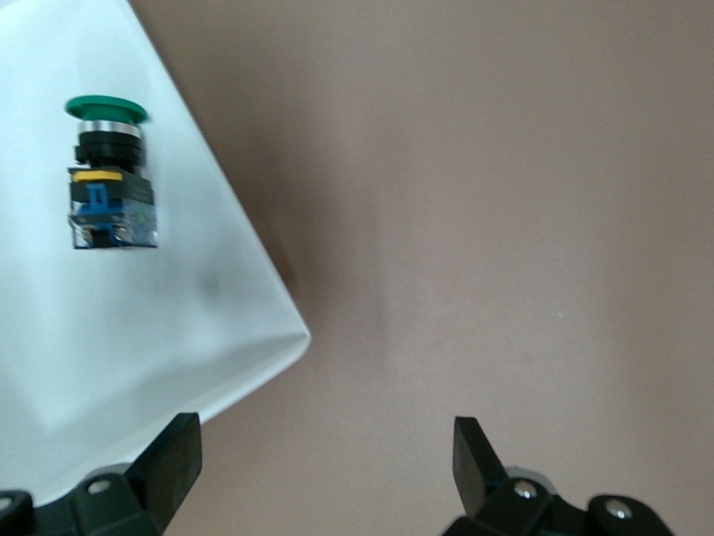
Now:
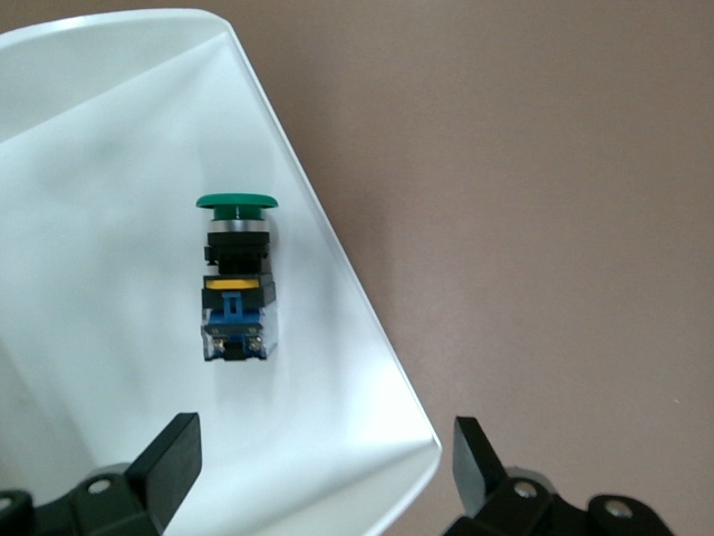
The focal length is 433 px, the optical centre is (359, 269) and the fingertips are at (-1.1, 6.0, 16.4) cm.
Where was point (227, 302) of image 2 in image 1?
[92, 193]
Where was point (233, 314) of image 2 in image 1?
[99, 205]
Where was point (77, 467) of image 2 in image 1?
out of view
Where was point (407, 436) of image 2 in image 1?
[280, 328]
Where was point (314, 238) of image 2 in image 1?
[192, 155]
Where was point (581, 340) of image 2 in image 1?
[471, 260]
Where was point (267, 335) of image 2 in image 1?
[134, 227]
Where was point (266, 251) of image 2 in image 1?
[136, 155]
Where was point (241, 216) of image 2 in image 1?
[110, 119]
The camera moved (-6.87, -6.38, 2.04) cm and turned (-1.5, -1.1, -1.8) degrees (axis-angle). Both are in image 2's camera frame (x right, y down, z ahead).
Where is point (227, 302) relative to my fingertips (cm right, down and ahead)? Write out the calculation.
Same point in image 1: (92, 193)
Lens distortion: small
Without the rotation = (92, 193) rotated by (1.5, 1.1, 1.8) degrees = (105, 174)
Shift in y = 174 − 302 = -128 px
Pixels from centre = 174 − 269 = -95 px
Depth = (focal length × move down − pixels from centre × move ahead) ÷ shift = (433 × (-6.38) − (-95) × 2.04) ÷ (-128) = (-2762.54 − (-193.8)) ÷ (-128) = -2568.74 ÷ (-128) = 20.1 cm
Right of the camera = (x − centre x) × depth ÷ focal length = (227 − 359) × 20.1 ÷ 433 = -6.1 cm
Down from the camera = (y − centre y) × depth ÷ focal length = (302 − 269) × 20.1 ÷ 433 = 1.5 cm
From the fingertips = (right, down, depth) − fingertips = (-6.1, 1.5, 20.1) − (-1.1, 6.0, 16.4) = (-5.0, -4.5, 3.7) cm
Would closing now pinch that exact spot? no
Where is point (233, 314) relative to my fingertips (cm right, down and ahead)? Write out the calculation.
Same point in image 1: (99, 205)
Lens distortion: small
Without the rotation = (99, 205) rotated by (1.5, 1.1, 1.8) degrees = (111, 186)
Shift in y = 186 − 314 = -128 px
Pixels from centre = 186 − 269 = -83 px
Depth = (focal length × move down − pixels from centre × move ahead) ÷ shift = (433 × (-6.38) − (-83) × 2.04) ÷ (-128) = (-2762.54 − (-169.32)) ÷ (-128) = -2593.22 ÷ (-128) = 20.3 cm
Right of the camera = (x − centre x) × depth ÷ focal length = (233 − 359) × 20.3 ÷ 433 = -5.9 cm
Down from the camera = (y − centre y) × depth ÷ focal length = (314 − 269) × 20.3 ÷ 433 = 2.1 cm
From the fingertips = (right, down, depth) − fingertips = (-5.9, 2.1, 20.3) − (-1.1, 6.0, 16.4) = (-4.8, -3.9, 3.9) cm
Would closing now pinch that exact spot? no
